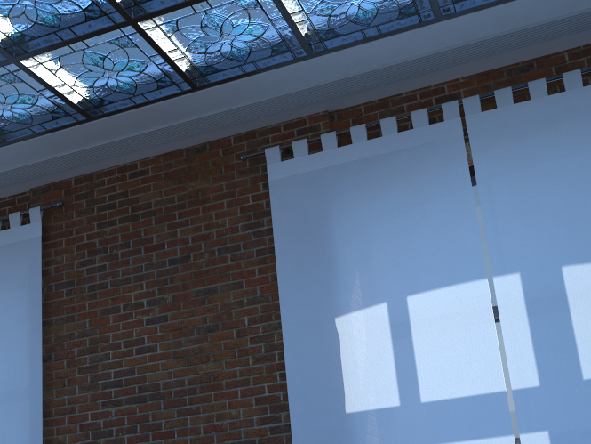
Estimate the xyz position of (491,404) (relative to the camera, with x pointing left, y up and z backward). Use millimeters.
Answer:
(-1111, -1032, -4391)

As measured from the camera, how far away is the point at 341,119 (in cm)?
543

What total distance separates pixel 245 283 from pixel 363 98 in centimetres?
146

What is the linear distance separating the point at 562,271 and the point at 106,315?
308 cm

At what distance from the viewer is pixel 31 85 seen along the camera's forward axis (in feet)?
16.0

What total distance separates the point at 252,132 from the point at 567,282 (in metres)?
2.38

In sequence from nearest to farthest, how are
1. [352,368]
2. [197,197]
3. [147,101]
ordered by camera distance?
[352,368] < [147,101] < [197,197]

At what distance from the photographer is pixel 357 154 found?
17.0 feet

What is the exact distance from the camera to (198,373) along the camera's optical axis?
5.16 meters

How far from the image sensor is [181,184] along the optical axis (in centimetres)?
567

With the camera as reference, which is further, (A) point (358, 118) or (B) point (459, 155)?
(A) point (358, 118)

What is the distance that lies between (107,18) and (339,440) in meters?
2.72

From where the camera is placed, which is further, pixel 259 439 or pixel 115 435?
pixel 115 435

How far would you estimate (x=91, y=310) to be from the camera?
560 cm

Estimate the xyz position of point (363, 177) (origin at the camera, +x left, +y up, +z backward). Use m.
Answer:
(-0.44, 0.28, -5.12)

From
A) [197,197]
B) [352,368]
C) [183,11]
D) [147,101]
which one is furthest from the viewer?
[197,197]

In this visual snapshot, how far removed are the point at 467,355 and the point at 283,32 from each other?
214 cm

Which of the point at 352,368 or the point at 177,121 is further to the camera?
the point at 177,121

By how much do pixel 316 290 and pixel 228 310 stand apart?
0.65 m

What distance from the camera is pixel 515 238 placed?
15.3ft

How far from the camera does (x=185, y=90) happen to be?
16.7 ft

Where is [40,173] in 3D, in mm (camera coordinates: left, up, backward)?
(1885, 357, -5891)

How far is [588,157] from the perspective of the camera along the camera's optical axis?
4.66 meters
